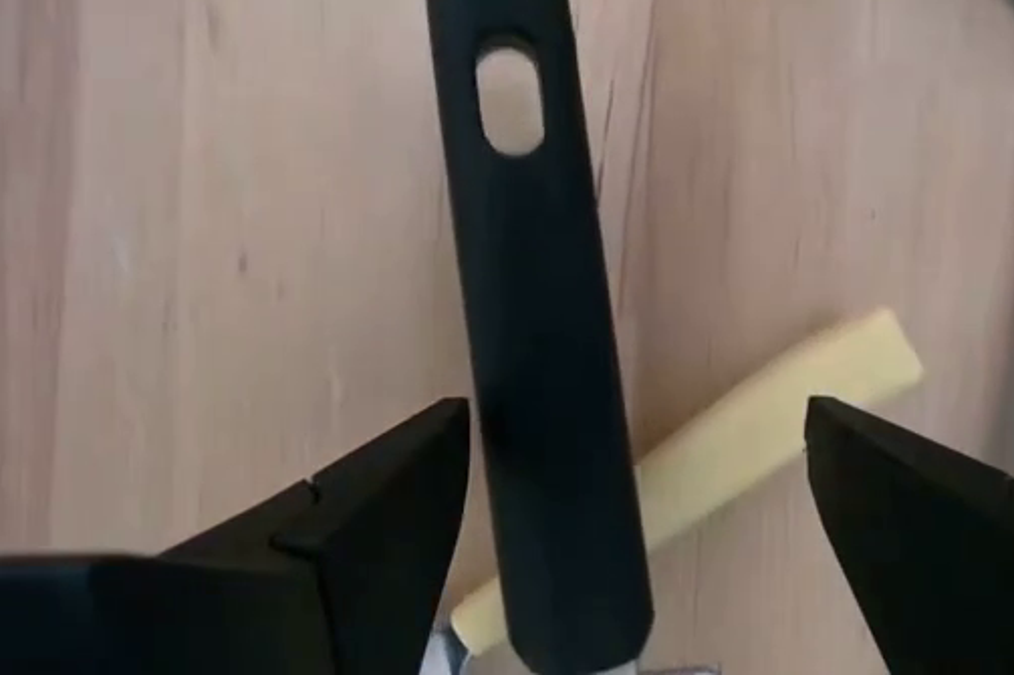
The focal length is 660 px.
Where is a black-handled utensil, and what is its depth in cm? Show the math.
Location: (529, 248)
Opposite edges: (469, 333), (608, 313)
Size in the image = sqrt((608 - 469)^2 + (333 - 313)^2) = 140 px
True size: about 2.4 cm
Depth = focal length * true size / size in the image = 660 * 2.4 / 140 = 11.3 cm
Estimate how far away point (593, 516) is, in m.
0.111
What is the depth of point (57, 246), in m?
0.123
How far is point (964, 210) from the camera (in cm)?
15.1
